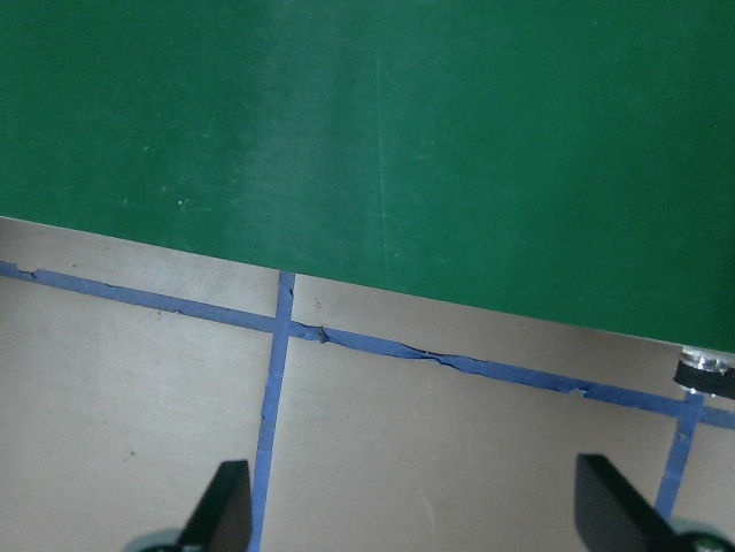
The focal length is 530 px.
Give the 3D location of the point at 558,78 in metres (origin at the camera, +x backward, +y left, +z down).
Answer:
(-0.216, -0.076, -0.080)

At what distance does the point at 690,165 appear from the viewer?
0.696ft

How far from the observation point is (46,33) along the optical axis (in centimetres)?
25.5

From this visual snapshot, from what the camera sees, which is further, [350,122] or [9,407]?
[9,407]

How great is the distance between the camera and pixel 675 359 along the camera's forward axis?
28.9 centimetres

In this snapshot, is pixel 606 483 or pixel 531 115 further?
pixel 531 115

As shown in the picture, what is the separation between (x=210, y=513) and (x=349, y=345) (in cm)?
20.6

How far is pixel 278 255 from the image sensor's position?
249mm

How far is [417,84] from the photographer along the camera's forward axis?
8.94 inches

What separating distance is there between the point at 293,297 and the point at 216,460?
12.6cm

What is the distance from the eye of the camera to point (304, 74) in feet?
0.77

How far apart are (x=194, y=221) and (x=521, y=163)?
0.498 ft

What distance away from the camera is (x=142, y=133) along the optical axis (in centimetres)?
25.3

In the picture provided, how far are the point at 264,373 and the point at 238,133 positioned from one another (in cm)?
15.7

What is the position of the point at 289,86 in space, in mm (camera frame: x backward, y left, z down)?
(-237, 37, -84)

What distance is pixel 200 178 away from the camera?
0.25 metres

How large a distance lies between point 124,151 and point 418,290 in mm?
156

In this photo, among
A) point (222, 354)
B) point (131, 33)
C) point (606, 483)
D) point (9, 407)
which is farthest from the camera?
point (9, 407)

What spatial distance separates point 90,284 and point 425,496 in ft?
0.84

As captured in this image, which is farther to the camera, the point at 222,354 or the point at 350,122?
the point at 222,354

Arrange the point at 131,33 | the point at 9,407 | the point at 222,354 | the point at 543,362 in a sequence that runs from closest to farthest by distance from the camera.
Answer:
the point at 131,33, the point at 543,362, the point at 222,354, the point at 9,407

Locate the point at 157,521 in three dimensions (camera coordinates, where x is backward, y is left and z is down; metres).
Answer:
(-0.369, 0.149, 0.171)

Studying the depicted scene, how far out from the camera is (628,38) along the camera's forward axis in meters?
0.21
